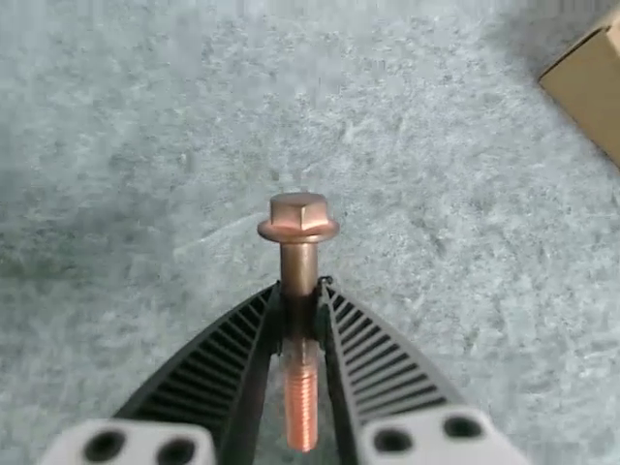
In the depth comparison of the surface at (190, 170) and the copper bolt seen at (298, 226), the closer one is the copper bolt seen at (298, 226).
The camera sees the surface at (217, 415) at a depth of 8.0 centimetres.
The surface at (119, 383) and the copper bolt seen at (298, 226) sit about 12.0 centimetres from each other.
